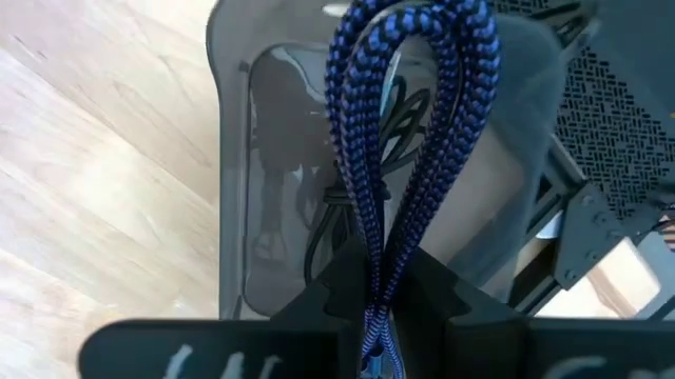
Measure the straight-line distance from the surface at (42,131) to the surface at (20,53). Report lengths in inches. ~1.4 in
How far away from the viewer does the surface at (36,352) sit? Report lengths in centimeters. 20.2 cm or so.
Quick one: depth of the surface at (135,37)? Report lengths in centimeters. It's about 16.0 cm away.
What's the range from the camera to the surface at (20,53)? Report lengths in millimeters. The camera is 156 mm from the surface at (20,53).
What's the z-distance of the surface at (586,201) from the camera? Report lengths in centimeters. It's about 22.3 cm away.
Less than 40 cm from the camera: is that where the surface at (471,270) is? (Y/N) Y
